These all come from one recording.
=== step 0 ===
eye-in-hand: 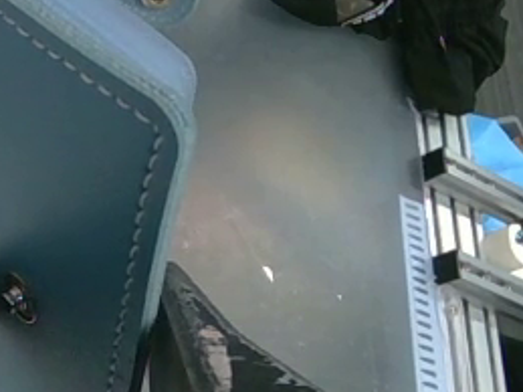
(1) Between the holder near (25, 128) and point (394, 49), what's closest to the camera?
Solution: In the comparison between the holder near (25, 128) and point (394, 49), the closer to the camera is the holder near (25, 128).
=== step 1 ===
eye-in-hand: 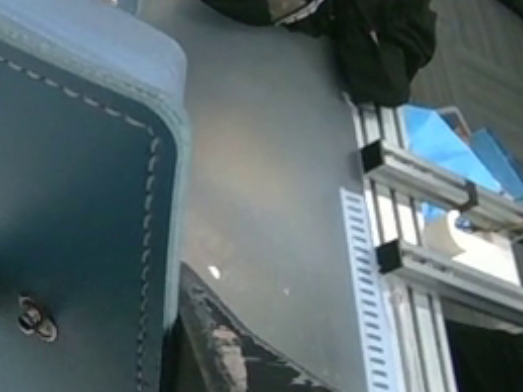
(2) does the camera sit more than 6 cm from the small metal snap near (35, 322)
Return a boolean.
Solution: true
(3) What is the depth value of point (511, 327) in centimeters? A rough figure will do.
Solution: The distance between the lens and point (511, 327) is 106 cm.
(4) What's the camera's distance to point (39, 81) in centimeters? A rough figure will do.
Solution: Point (39, 81) appears at a camera distance of 11 cm.
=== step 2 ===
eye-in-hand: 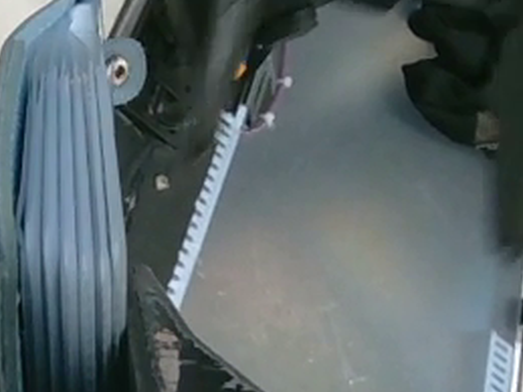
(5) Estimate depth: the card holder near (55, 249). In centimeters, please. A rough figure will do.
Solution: Looking through the camera, the card holder near (55, 249) is about 10 cm away.
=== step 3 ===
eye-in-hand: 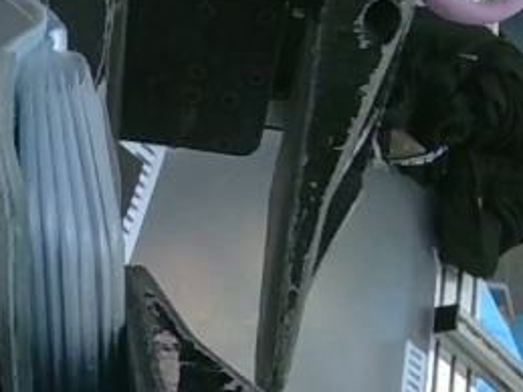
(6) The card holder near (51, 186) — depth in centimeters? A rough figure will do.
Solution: The card holder near (51, 186) has a depth from the camera of 11 cm.
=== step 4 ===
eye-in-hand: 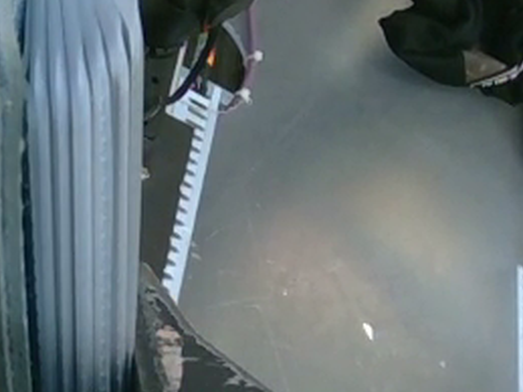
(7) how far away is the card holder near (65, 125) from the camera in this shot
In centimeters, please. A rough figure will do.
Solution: Seen from the camera, the card holder near (65, 125) lies at a depth of 8 cm.
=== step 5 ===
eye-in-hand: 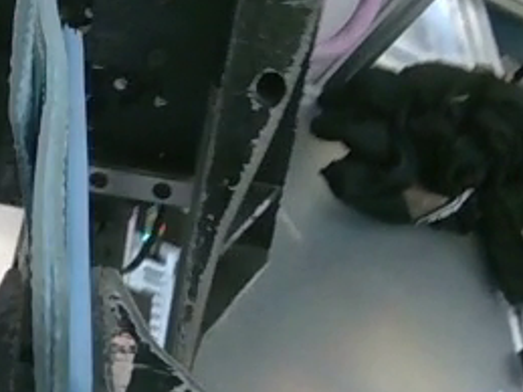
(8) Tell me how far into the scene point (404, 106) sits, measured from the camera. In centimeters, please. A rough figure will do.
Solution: In this image, the depth of point (404, 106) is roughly 93 cm.
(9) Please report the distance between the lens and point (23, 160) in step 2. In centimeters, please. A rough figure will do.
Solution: From the look of it, point (23, 160) in step 2 is 10 cm from the camera.
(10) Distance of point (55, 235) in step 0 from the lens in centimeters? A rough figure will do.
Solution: Along the camera's viewing axis, point (55, 235) in step 0 is 12 cm out.
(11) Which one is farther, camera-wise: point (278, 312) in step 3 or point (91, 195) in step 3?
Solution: Of the pair point (278, 312) in step 3 and point (91, 195) in step 3, the one farther out is point (278, 312) in step 3.
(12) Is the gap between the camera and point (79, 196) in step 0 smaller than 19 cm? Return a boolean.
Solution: true
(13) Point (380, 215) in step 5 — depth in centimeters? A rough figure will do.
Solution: Point (380, 215) in step 5 lies at roughly 91 cm from the camera.
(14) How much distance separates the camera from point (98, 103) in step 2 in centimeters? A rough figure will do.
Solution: Point (98, 103) in step 2 is at a depth of 11 cm.
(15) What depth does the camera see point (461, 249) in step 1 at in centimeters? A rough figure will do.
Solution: The camera depth at point (461, 249) in step 1 is 96 cm.
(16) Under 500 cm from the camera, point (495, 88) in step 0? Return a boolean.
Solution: true
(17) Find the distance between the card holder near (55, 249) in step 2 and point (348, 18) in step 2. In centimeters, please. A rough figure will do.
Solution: As the crow flies, the card holder near (55, 249) in step 2 to point (348, 18) in step 2 is 77 cm.
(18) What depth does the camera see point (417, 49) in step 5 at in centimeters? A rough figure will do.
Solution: The camera is separated from point (417, 49) in step 5 by 117 cm.
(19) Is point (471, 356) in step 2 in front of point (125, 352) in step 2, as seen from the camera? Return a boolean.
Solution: false
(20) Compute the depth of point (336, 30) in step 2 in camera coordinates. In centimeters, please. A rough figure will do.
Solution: The distance from the camera to point (336, 30) in step 2 is 83 cm.
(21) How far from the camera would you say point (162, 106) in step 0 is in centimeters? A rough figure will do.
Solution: Looking through the camera, point (162, 106) in step 0 is about 10 cm away.
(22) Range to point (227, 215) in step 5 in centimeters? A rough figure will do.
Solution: The distance between the lens and point (227, 215) in step 5 is 21 cm.
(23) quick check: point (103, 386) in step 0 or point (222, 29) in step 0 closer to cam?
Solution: Between point (103, 386) in step 0 and point (222, 29) in step 0, the lens is nearest to point (103, 386) in step 0.
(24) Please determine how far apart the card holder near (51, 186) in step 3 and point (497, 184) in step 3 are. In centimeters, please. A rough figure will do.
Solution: Measured in 3D, the distance from the card holder near (51, 186) in step 3 to point (497, 184) in step 3 is 94 cm.
